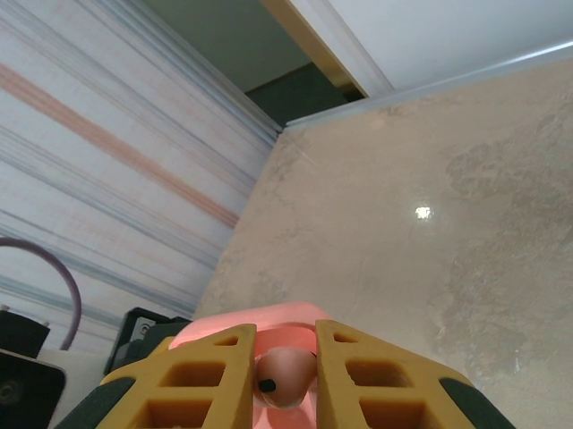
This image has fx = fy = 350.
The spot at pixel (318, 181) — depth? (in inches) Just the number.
25.4
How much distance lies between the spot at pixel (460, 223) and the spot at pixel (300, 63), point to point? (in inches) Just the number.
114.6
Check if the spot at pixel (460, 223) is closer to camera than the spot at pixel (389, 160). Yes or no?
yes
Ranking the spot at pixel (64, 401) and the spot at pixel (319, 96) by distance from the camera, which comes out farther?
spot at pixel (319, 96)
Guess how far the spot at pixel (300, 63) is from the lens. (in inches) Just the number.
118.7
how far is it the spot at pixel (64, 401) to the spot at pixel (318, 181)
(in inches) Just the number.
21.2
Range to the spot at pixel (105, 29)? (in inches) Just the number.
26.1
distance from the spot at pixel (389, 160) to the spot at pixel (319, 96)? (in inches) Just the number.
86.7
